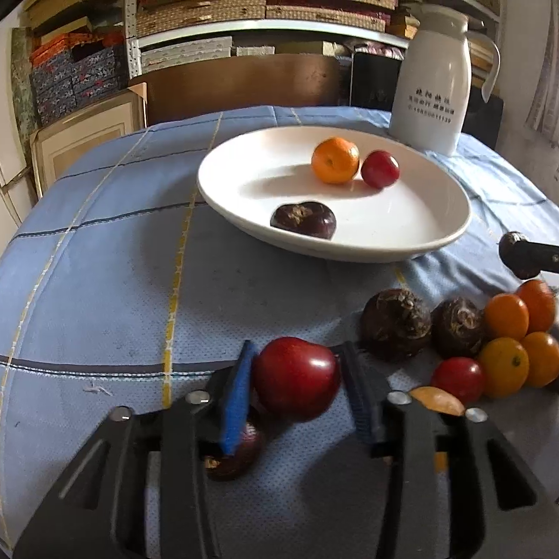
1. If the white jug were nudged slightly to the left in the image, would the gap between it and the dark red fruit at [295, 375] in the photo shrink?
yes
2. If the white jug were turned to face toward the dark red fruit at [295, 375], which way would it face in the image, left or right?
left
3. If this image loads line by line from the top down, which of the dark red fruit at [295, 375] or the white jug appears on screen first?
the white jug
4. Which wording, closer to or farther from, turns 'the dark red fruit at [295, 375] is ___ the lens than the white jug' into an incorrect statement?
farther from
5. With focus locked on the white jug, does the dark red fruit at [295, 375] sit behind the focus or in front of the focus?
in front of the focus
